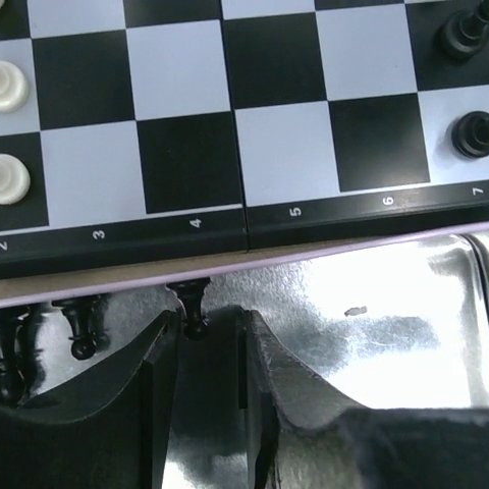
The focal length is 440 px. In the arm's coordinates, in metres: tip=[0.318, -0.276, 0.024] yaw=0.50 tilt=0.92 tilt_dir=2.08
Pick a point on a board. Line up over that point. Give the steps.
Board: at (230, 124)
Going straight down, the gripper lands at: (213, 321)
Offset right in the image ~ 0.005 m
Offset up in the image ~ 0.066 m
Image right, in the arm's axes = (cos(yaw), sin(yaw)) = (cos(0.50), sin(0.50)) = (0.878, 0.479)
Image up, in the arm's axes = (-sin(yaw), cos(yaw)) = (-0.479, 0.878)
Move = offset right * image right + offset up * image up = 0.005 * (0.878, 0.479) + 0.066 * (-0.479, 0.878) = (-0.027, 0.060) m
New position = tip + move = (0.318, -0.276) + (-0.027, 0.060) = (0.291, -0.216) m
Length of the move = sqrt((-0.027)**2 + 0.060**2) = 0.066 m
Already lined up (within 0.02 m)? 0.066 >= 0.02, so no
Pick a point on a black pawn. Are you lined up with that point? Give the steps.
Black pawn: at (482, 127)
Going straight down, the gripper lands at: (213, 321)
Offset right in the image ~ 0.089 m
Offset up in the image ~ 0.064 m
Image right, in the arm's axes = (cos(yaw), sin(yaw)) = (cos(0.50), sin(0.50)) = (0.878, 0.479)
Image up, in the arm's axes = (-sin(yaw), cos(yaw)) = (-0.479, 0.878)
Move = offset right * image right + offset up * image up = 0.089 * (0.878, 0.479) + 0.064 * (-0.479, 0.878) = (0.047, 0.099) m
New position = tip + move = (0.318, -0.276) + (0.047, 0.099) = (0.365, -0.177) m
Length of the move = sqrt(0.047**2 + 0.099**2) = 0.110 m
Lined up (within 0.02 m)? 0.110 >= 0.02, so no
